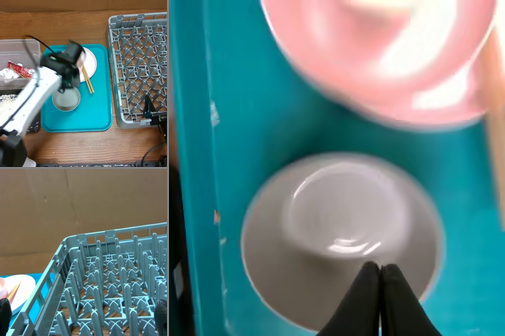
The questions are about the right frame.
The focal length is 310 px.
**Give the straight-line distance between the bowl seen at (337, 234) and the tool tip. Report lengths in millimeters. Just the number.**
133

